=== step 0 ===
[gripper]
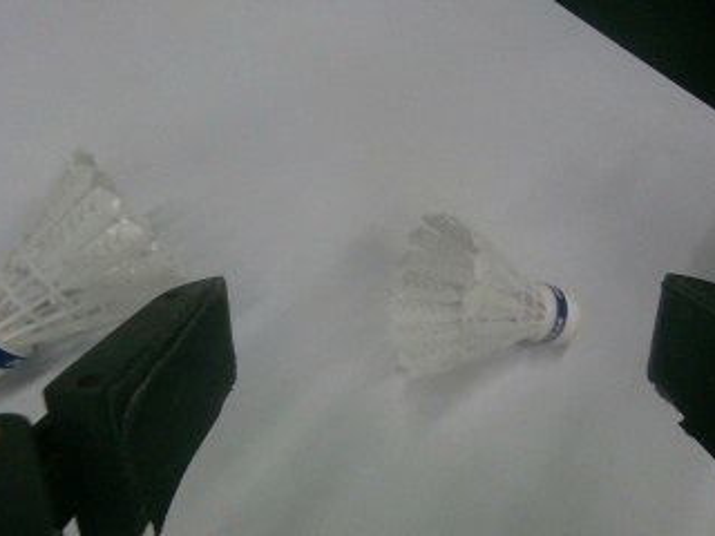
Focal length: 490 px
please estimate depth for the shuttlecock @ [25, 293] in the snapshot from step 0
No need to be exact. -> 16 cm
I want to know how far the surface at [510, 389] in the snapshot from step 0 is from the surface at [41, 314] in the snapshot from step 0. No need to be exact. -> 17 cm
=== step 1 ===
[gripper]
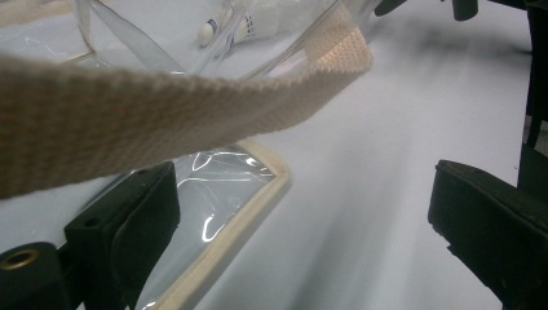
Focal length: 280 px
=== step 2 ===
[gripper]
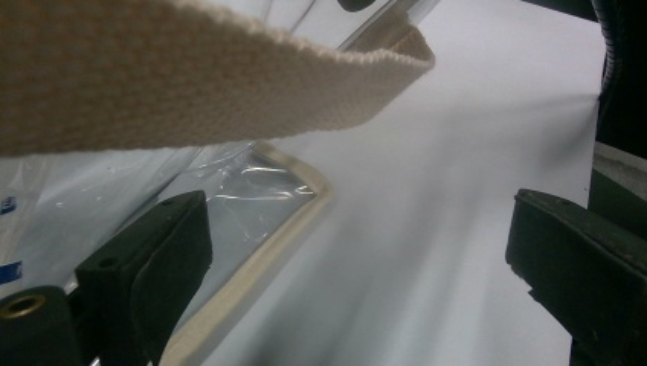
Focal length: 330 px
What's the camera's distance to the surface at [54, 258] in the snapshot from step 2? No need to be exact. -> 15 cm
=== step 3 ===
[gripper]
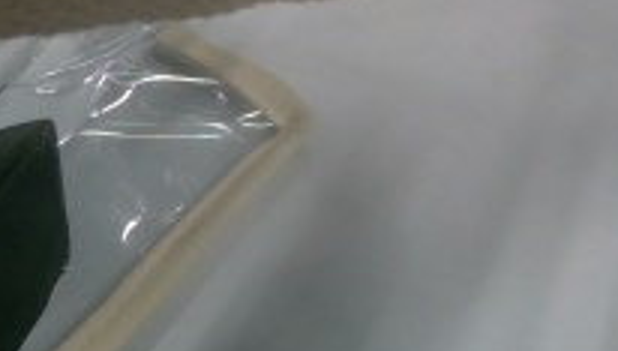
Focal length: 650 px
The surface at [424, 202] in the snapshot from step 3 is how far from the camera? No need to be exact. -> 19 cm
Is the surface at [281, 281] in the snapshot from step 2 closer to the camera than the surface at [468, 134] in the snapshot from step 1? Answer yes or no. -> yes
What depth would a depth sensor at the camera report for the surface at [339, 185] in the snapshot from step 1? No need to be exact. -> 19 cm
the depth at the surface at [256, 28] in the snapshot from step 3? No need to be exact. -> 22 cm
